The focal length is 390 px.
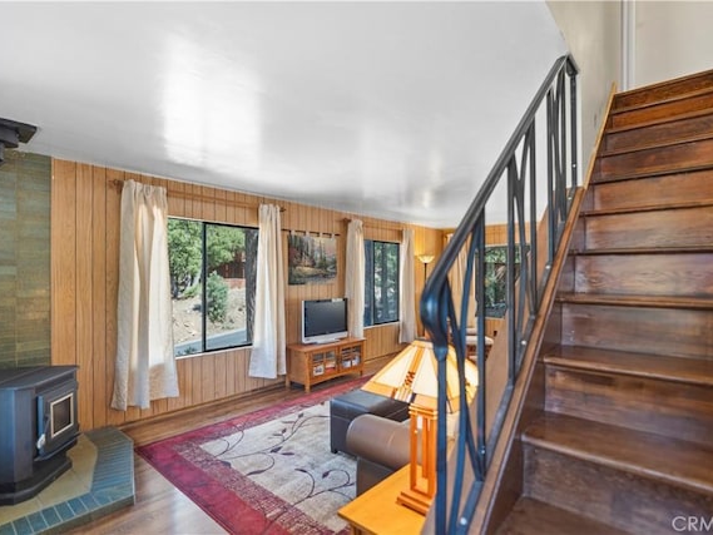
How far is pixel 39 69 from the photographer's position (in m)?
1.72

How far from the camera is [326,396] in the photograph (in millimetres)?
4424

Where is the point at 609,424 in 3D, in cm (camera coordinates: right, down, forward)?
(71, 44, 111)

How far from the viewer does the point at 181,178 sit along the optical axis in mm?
3708

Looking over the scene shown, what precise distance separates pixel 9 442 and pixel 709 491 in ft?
10.2

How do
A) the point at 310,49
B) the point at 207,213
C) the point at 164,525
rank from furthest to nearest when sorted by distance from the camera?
the point at 207,213 → the point at 164,525 → the point at 310,49

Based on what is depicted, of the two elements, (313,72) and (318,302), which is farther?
(318,302)

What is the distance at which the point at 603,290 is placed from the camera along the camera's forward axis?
1458 mm

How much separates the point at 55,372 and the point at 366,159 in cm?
266

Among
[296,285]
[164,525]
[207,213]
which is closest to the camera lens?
[164,525]

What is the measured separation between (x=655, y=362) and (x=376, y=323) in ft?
17.3

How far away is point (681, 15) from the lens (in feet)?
10.4

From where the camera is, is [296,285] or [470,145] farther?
[296,285]

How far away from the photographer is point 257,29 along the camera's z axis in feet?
4.79

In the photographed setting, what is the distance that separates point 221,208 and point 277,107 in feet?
7.53

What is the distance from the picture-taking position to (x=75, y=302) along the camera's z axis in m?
3.13

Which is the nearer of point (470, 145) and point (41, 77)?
point (41, 77)

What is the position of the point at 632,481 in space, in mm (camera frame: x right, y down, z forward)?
(640, 498, 909)

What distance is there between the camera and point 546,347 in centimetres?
129

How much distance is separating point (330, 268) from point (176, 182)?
2.29m

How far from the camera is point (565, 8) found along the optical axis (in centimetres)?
161

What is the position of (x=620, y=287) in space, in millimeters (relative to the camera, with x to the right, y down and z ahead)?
(961, 73, 1425)

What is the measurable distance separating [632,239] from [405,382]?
105 cm
